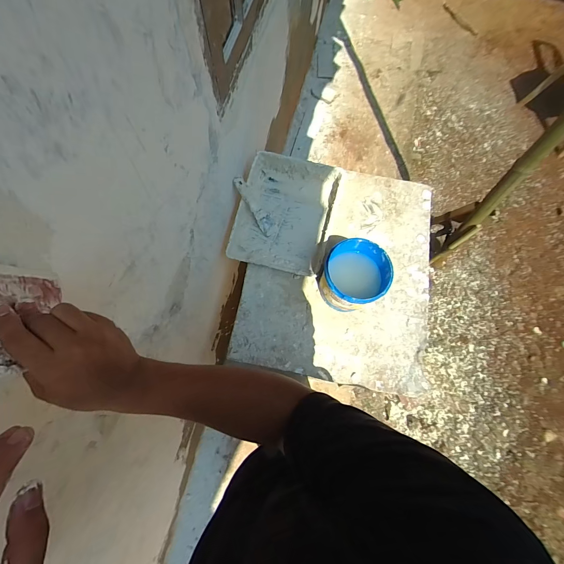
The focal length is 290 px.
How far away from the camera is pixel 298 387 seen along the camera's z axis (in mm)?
348

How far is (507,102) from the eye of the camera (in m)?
2.001

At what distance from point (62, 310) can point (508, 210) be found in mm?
2283

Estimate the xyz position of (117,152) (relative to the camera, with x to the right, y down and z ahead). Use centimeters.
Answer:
(-21.1, -16.6, 37.4)

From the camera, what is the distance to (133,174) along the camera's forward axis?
1.368 ft

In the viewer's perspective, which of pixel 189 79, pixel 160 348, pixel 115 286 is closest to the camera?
pixel 115 286

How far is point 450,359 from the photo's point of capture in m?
1.438

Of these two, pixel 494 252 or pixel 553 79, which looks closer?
pixel 494 252

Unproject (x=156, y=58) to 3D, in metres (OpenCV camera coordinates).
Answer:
(-0.177, -0.316, 0.412)

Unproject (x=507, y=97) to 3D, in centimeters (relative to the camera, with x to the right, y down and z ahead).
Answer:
(157.7, -128.8, 203.6)

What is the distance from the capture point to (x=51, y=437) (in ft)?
1.230

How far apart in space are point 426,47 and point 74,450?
297.3cm

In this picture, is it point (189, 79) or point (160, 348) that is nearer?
point (189, 79)

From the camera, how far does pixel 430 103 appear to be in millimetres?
2013

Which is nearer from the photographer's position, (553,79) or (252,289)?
(252,289)

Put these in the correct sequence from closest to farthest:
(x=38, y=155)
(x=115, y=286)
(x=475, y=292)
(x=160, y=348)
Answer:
(x=38, y=155)
(x=115, y=286)
(x=160, y=348)
(x=475, y=292)

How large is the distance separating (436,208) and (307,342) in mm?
1433

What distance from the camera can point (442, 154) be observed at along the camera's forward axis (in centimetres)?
184.3

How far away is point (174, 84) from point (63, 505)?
2.176 feet

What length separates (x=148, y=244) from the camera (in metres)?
0.498

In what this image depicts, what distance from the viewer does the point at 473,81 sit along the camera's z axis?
2085mm

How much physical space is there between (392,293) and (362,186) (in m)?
0.382

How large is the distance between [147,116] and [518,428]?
1876 millimetres
